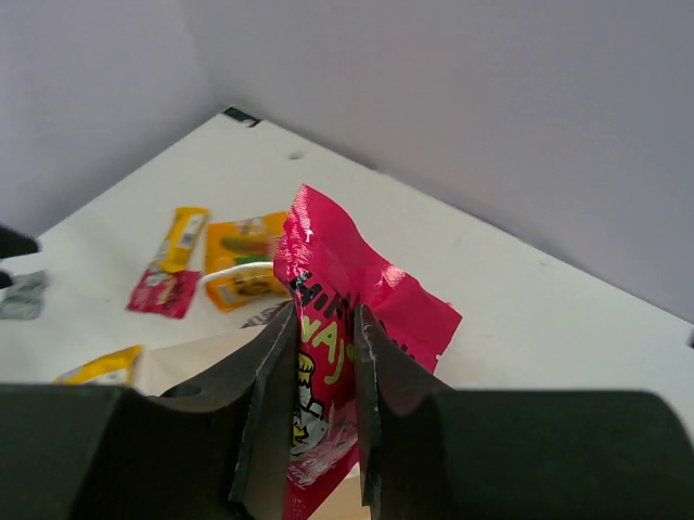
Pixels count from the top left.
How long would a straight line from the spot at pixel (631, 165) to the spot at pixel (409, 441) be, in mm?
About 578 millimeters.
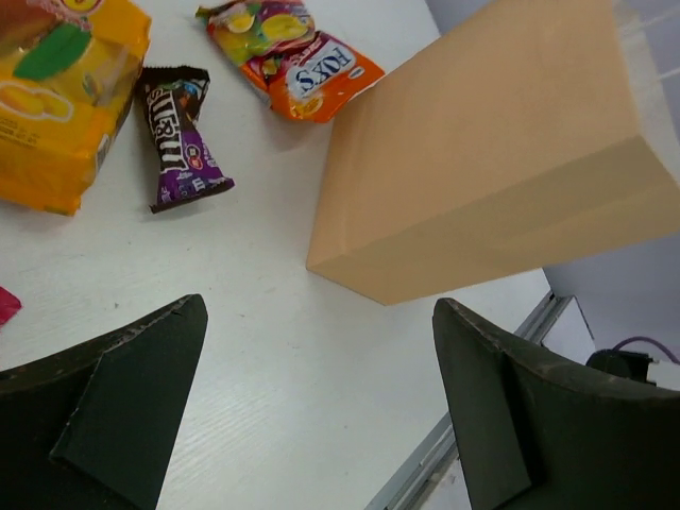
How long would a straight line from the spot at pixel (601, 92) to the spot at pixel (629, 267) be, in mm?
About 619 millimeters.
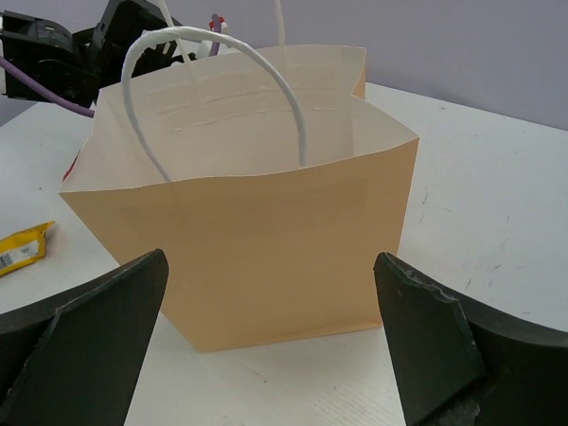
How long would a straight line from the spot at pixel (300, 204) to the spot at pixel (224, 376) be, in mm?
About 256 millimeters.
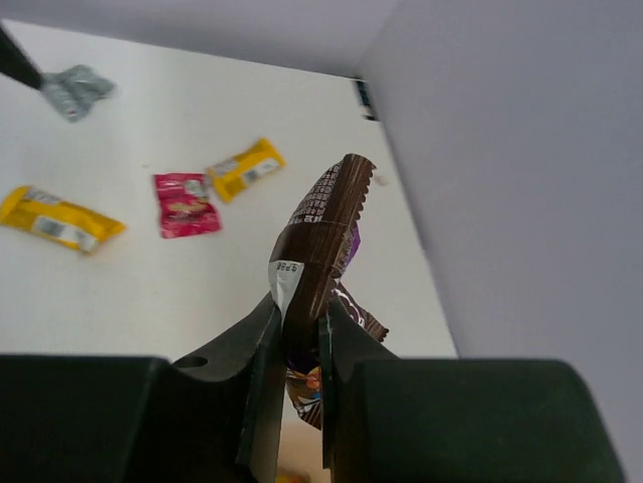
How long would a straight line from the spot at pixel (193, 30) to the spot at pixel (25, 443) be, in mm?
About 847 millimeters.
